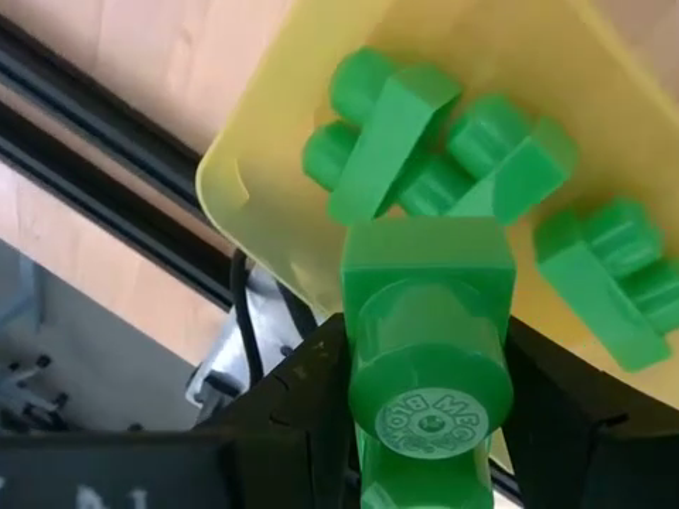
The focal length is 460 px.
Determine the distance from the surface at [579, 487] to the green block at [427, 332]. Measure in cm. 3.0cm
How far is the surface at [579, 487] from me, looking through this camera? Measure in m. 0.060m
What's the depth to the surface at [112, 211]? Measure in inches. 10.9in
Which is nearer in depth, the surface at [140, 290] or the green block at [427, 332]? the green block at [427, 332]
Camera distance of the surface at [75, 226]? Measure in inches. 13.2in
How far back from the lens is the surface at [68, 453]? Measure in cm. 3.8cm
